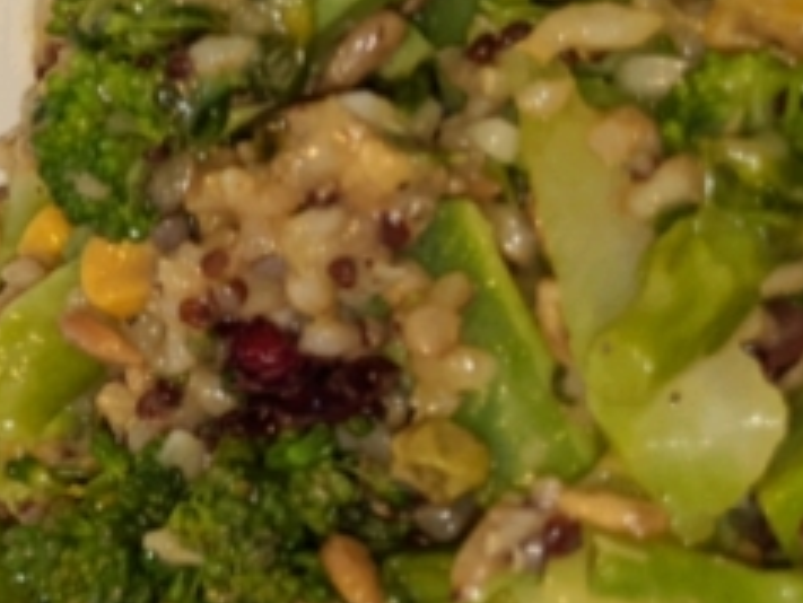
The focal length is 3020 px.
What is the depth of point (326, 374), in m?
0.33
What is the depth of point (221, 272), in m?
0.33
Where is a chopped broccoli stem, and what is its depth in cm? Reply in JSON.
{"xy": [513, 350], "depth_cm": 31.3}
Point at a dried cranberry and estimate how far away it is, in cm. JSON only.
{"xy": [299, 381], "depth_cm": 32.7}
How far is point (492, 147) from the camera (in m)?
0.32
